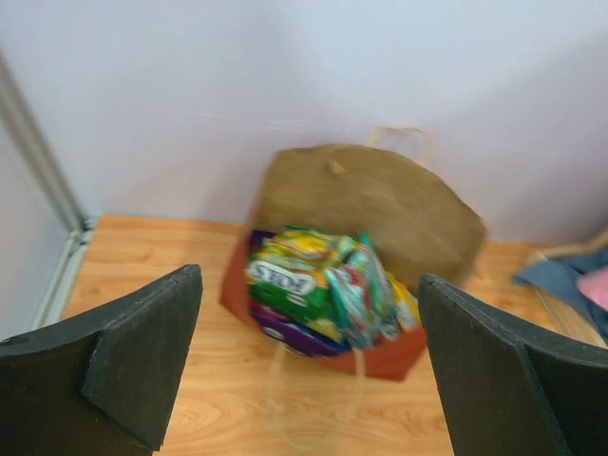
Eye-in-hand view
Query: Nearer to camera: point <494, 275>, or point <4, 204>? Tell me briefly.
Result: Closer: point <4, 204>
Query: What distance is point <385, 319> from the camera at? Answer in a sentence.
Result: I'd say 51.6 cm.
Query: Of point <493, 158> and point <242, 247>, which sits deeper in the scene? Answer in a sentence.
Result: That's point <493, 158>.
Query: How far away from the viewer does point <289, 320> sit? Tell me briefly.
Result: 46.4 cm, roughly.
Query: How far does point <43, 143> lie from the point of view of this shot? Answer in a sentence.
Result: The camera is 52.2 cm from point <43, 143>.
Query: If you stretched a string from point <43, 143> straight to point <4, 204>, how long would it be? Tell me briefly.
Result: approx 10.1 cm
